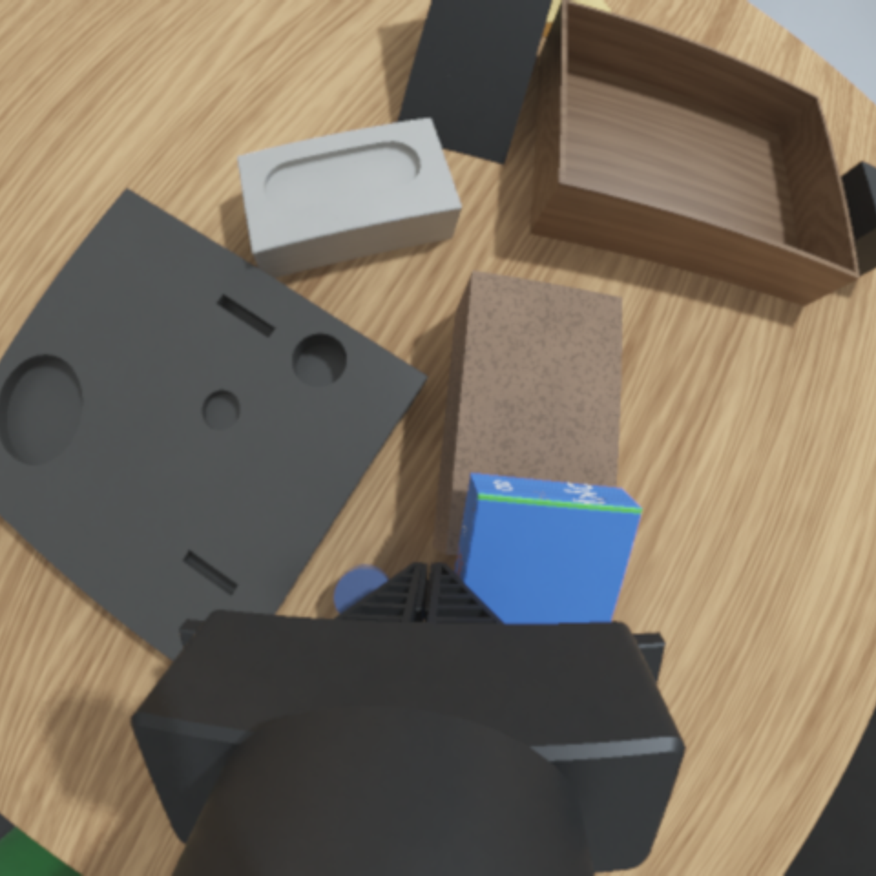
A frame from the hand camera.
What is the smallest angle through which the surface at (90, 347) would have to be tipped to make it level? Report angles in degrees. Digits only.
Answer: 0
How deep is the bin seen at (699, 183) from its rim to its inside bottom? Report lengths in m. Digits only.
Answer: 0.04
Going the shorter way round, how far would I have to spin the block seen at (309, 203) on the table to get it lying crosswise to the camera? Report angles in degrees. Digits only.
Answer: 16
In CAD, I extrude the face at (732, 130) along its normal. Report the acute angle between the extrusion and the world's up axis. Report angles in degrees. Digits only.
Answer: 0
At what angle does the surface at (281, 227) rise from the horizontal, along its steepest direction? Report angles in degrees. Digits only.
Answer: 0
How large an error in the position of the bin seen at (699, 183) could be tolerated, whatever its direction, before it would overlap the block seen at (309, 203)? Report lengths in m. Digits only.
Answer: 0.04
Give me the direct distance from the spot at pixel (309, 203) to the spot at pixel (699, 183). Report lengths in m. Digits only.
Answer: 0.21
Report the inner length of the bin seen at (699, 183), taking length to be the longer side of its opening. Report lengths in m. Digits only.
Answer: 0.16
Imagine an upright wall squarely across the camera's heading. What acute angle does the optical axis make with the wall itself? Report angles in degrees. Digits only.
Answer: 11
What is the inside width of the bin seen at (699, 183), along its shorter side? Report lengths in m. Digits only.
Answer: 0.12
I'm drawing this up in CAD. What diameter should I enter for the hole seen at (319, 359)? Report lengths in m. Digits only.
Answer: 0.02
